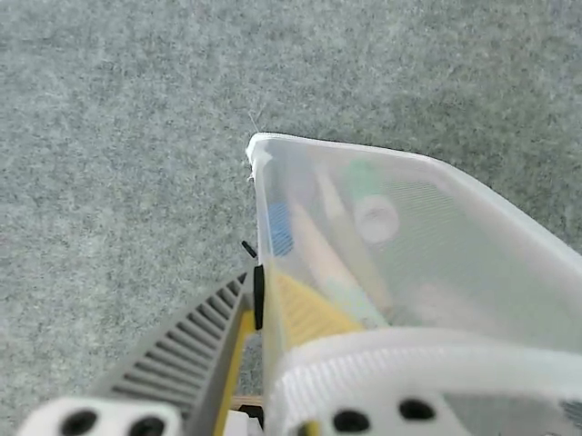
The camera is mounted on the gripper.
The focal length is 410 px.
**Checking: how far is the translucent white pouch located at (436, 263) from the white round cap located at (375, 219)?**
3.5 centimeters.

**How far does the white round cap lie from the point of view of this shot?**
20.4 centimeters.

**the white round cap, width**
2.1 centimeters.

